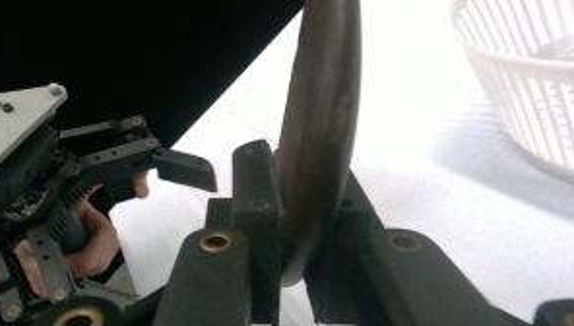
Query: What depth would a depth sensor at the camera report for the surface at <12, 235>? Reply in plain English.
Result: Estimated at 21.6 centimeters.
Query: Is the camera more than 200 centimeters away from the surface at <127, 39>?
Result: No.
Query: Tell me how far into the scene the surface at <489, 196> sits, measured from the camera. Reply in plain English.
Result: It's 26.7 centimeters away.
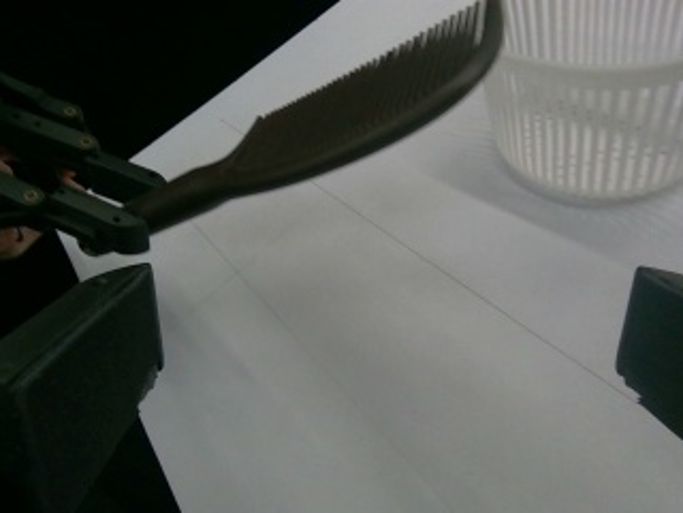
Query: What depth would a depth sensor at the camera report for the surface at <615, 458>? Reply in plain English.
Result: Estimated at 19.6 centimeters.
Query: Is the camera more than 22 centimeters away from the surface at <479, 122>?
Result: Yes.
Query: Tell me how far into the scene the surface at <237, 338> sits, measured from the camera. Reply in plain English.
Result: It's 30.8 centimeters away.
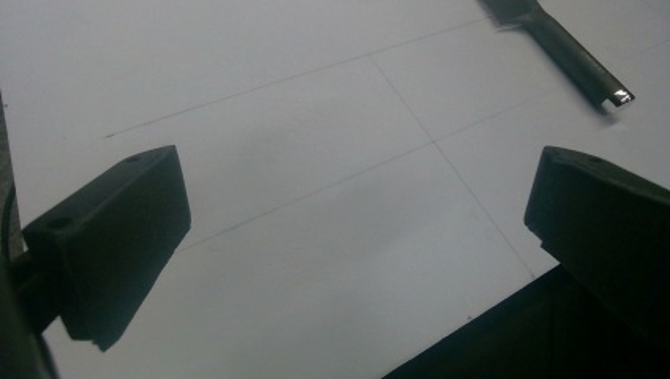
Query: What depth would a depth sensor at the camera report for the surface at <452, 363>? Reply in plain English.
Result: Estimated at 18.0 centimeters.
Query: Is the camera more than 10 centimeters away from the surface at <384, 161>?
Result: Yes.
Query: Tell me how far into the scene the surface at <375, 67> sits, measured from the camera. Reply in plain English.
Result: It's 27.0 centimeters away.
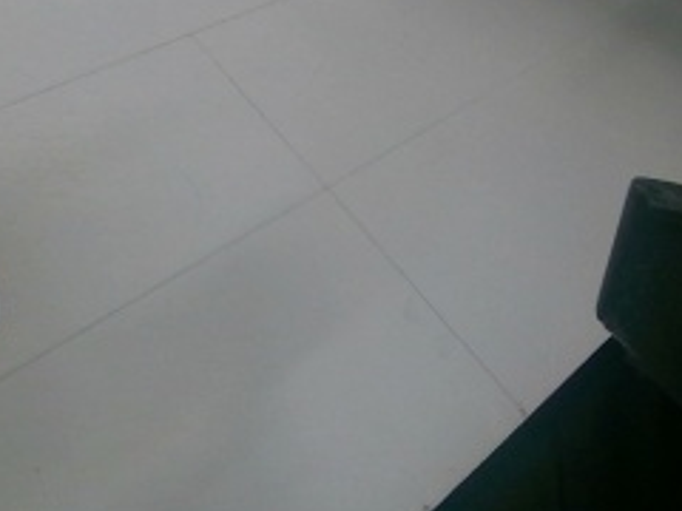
Query: What depth would a depth sensor at the camera report for the surface at <564, 114>? Reply in plain English.
Result: Estimated at 30.1 centimeters.
Query: Is the camera more than 40 centimeters away from the surface at <12, 347>?
Result: No.
Query: Tell me how far into the scene the surface at <666, 449> sits, measured from the camera. Reply in plain English.
Result: It's 22.9 centimeters away.
